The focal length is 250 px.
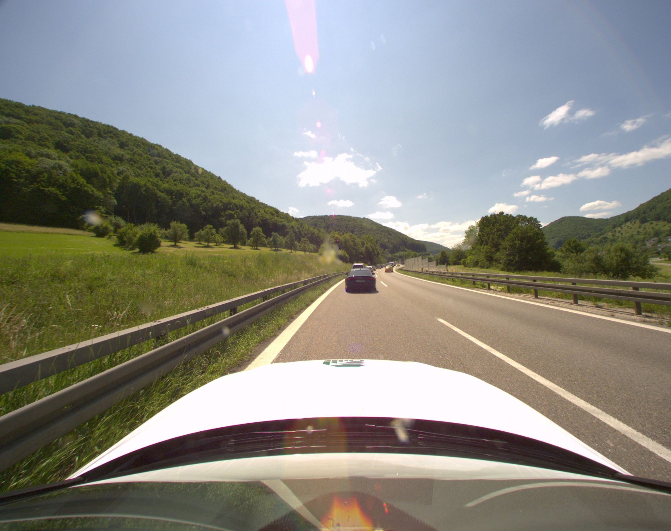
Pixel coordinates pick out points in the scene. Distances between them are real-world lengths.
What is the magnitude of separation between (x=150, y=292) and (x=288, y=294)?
13.8ft

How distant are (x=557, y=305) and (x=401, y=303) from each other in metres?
5.47

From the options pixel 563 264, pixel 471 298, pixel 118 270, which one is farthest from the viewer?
pixel 563 264

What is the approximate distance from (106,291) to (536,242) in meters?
63.8

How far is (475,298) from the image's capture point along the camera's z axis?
11.2 meters

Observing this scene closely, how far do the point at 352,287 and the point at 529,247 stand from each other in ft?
173

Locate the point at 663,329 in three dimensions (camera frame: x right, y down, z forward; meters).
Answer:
(7.27, 1.46, 5.65)

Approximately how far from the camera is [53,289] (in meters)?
7.16

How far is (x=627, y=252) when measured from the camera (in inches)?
1509

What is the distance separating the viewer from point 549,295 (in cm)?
1167

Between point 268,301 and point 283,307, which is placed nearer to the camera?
point 268,301

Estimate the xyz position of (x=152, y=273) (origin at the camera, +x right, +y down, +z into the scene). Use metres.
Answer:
(-7.87, 0.40, 10.52)

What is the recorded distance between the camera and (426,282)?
2180 centimetres

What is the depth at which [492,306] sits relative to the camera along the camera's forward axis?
927 cm

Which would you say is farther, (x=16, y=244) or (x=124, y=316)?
(x=16, y=244)

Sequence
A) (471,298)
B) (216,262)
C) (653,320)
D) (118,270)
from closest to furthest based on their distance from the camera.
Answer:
(653,320) < (118,270) < (471,298) < (216,262)

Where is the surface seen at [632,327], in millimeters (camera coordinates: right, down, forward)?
(6841, 1470, 5885)

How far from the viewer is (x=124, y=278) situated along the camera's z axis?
911 centimetres

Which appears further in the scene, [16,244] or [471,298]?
[16,244]

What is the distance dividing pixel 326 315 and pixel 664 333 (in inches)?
306

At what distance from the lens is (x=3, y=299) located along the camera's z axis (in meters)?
5.83

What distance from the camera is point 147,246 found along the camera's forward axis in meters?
63.8

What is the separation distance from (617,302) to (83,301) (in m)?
16.2
